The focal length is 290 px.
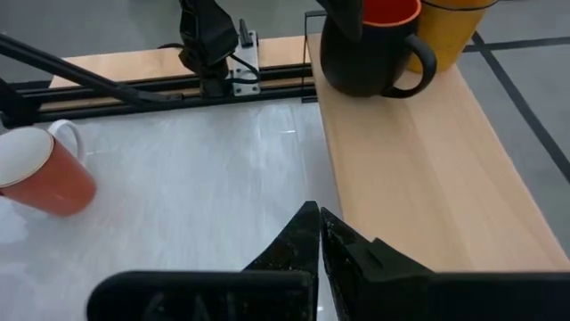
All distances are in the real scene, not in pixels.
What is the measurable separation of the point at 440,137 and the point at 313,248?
1.038ft

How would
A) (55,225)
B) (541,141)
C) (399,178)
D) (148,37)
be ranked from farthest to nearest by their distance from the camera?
(148,37) > (541,141) > (55,225) > (399,178)

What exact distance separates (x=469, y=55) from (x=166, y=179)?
2.054 meters

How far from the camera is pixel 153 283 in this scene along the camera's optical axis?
1.40 inches

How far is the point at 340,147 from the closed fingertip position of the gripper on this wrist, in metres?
0.228

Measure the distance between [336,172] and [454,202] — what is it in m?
0.122

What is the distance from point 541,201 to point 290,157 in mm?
1435

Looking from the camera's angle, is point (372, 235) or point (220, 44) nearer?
point (372, 235)

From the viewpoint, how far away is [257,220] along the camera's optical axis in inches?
17.34

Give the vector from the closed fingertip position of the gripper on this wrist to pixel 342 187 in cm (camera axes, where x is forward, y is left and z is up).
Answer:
(19.3, -4.8, -0.8)

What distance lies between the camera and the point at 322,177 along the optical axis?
1.564 feet

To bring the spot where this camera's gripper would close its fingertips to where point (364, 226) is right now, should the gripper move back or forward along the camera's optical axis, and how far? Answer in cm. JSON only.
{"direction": "forward", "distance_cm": 17.0}

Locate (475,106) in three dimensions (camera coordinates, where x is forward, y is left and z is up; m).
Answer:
(0.352, -0.233, 0.069)

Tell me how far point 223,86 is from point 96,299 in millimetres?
525

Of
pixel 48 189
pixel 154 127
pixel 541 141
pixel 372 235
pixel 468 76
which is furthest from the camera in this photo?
pixel 468 76

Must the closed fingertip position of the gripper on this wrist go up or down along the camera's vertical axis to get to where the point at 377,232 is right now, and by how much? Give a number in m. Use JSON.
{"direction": "down", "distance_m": 0.048}

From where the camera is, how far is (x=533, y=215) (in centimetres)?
28.1

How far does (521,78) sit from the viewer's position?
1722 mm

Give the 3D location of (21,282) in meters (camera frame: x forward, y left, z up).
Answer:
(0.399, 0.368, -0.166)

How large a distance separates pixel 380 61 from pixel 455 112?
0.412 feet

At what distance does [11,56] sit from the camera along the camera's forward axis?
42.0 centimetres

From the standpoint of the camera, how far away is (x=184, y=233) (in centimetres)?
43.2

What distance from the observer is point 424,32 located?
1.106ft

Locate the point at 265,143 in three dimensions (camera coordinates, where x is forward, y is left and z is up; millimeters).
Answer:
(513, 36, 34)

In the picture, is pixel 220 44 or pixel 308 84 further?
pixel 308 84

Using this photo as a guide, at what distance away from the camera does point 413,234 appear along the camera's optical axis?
10.79 inches

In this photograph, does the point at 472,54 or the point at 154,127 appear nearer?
the point at 154,127
